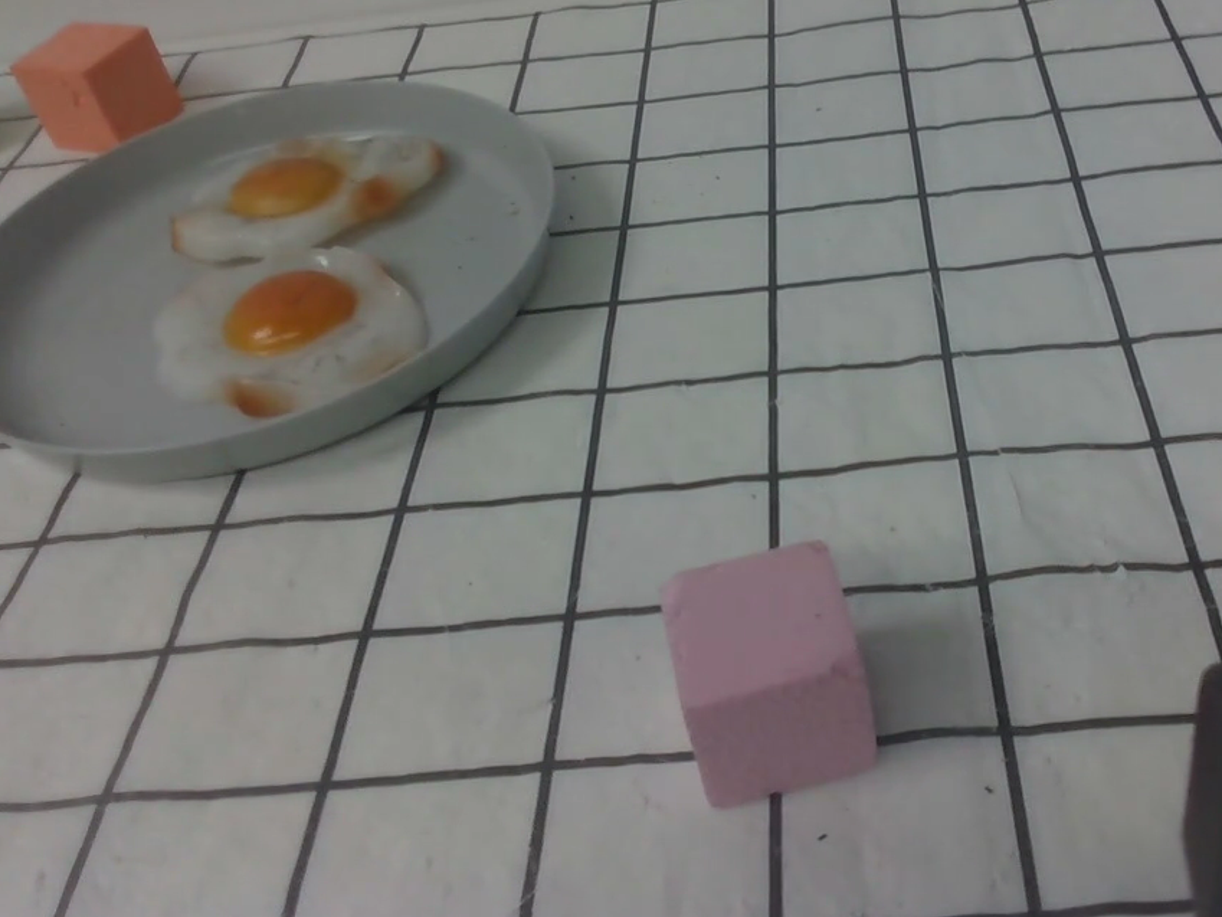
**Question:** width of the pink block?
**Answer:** 3.5 cm, roughly.

